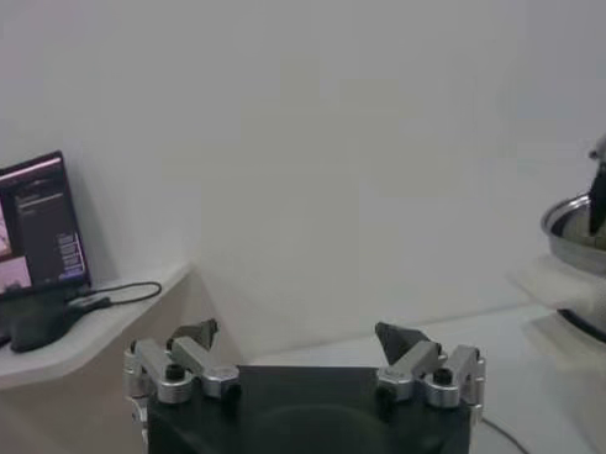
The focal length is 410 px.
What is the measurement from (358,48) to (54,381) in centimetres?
87.2

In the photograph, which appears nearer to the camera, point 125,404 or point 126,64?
point 126,64

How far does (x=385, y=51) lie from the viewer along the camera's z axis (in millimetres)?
642

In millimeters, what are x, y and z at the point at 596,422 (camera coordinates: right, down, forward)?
(262, 175, 373)

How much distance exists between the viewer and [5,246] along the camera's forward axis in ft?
2.375

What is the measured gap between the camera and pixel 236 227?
0.715 metres

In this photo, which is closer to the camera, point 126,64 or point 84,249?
point 126,64

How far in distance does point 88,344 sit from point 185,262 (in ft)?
0.994

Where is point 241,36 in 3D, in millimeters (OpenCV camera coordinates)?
(-101, -311, 657)

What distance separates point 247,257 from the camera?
0.722m

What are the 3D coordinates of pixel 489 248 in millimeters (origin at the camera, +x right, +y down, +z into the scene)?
(305, 36, 681)

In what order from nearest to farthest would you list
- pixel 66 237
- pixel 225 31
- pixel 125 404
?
1. pixel 225 31
2. pixel 66 237
3. pixel 125 404

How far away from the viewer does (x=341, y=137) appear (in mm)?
672

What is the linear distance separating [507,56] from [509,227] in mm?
264

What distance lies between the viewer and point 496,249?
0.680 m

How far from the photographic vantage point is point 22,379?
0.411m

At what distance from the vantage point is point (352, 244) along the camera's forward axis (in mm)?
701

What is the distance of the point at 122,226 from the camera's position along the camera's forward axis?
28.93 inches

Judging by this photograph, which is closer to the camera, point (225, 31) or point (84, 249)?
point (225, 31)

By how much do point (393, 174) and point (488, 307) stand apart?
0.903 feet

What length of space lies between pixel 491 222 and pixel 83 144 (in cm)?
72.1

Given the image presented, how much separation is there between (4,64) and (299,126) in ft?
1.808

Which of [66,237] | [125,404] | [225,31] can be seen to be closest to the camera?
[225,31]
